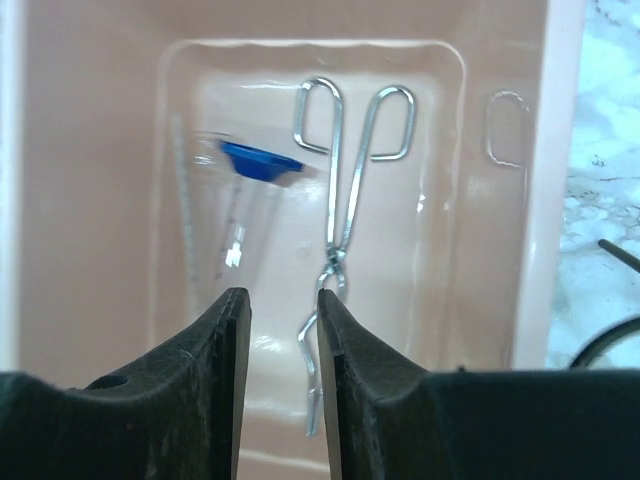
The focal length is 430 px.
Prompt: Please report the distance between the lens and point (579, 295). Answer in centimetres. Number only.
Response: 28.2

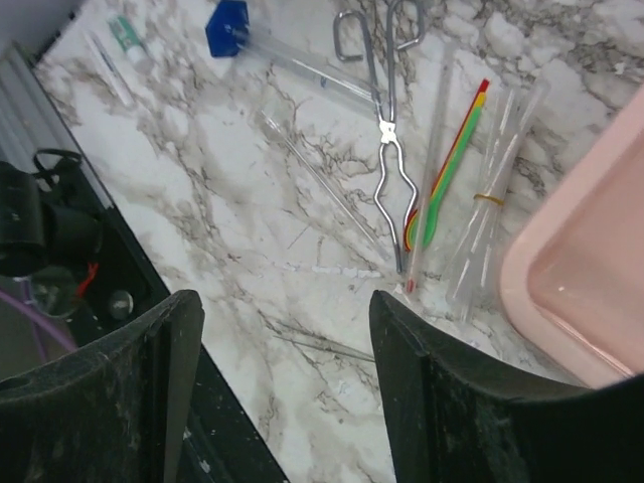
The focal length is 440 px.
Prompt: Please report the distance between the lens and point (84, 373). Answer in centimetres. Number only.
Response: 7.5

